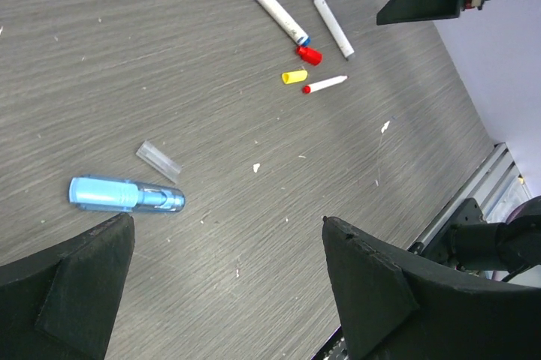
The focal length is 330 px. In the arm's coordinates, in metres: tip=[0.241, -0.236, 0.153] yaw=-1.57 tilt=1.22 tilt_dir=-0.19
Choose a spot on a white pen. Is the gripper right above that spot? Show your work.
White pen: at (346, 49)
Where the gripper would land: (150, 247)
Gap right in the picture ~ 0.237 m
Gap up in the picture ~ 0.273 m
Picture right, in the arm's axes = (cos(yaw), sin(yaw)) = (cos(-1.57), sin(-1.57)) = (0.001, -1.000)
Picture up, in the arm's axes = (-sin(yaw), cos(yaw)) = (1.000, 0.001)
Move = gap right * picture right + gap up * picture up = 0.237 * (0.001, -1.000) + 0.273 * (1.000, 0.001) = (0.273, -0.237) m
Goal = tip + move = (0.241, -0.236) + (0.273, -0.237) = (0.514, -0.473) m
Length of the move = sqrt(0.273**2 + (-0.237)**2) = 0.362 m
Lined up (within 0.02 m)? 0.362 >= 0.02, so no
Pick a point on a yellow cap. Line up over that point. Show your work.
Yellow cap: at (293, 76)
Where the gripper would land: (150, 247)
Gap right in the picture ~ 0.145 m
Gap up in the picture ~ 0.200 m
Picture right, in the arm's axes = (cos(yaw), sin(yaw)) = (cos(-1.57), sin(-1.57)) = (0.001, -1.000)
Picture up, in the arm's axes = (-sin(yaw), cos(yaw)) = (1.000, 0.001)
Move = gap right * picture right + gap up * picture up = 0.145 * (0.001, -1.000) + 0.200 * (1.000, 0.001) = (0.200, -0.145) m
Goal = tip + move = (0.241, -0.236) + (0.200, -0.145) = (0.441, -0.381) m
Length of the move = sqrt(0.200**2 + (-0.145)**2) = 0.247 m
Lined up already (within 0.02 m)? 0.247 >= 0.02, so no
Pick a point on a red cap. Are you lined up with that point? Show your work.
Red cap: at (311, 55)
Where the gripper would land: (150, 247)
Gap right in the picture ~ 0.171 m
Gap up in the picture ~ 0.236 m
Picture right, in the arm's axes = (cos(yaw), sin(yaw)) = (cos(-1.57), sin(-1.57)) = (0.001, -1.000)
Picture up, in the arm's axes = (-sin(yaw), cos(yaw)) = (1.000, 0.001)
Move = gap right * picture right + gap up * picture up = 0.171 * (0.001, -1.000) + 0.236 * (1.000, 0.001) = (0.236, -0.171) m
Goal = tip + move = (0.241, -0.236) + (0.236, -0.171) = (0.477, -0.407) m
Length of the move = sqrt(0.236**2 + (-0.171)**2) = 0.291 m
Lined up (within 0.02 m)? 0.291 >= 0.02, so no
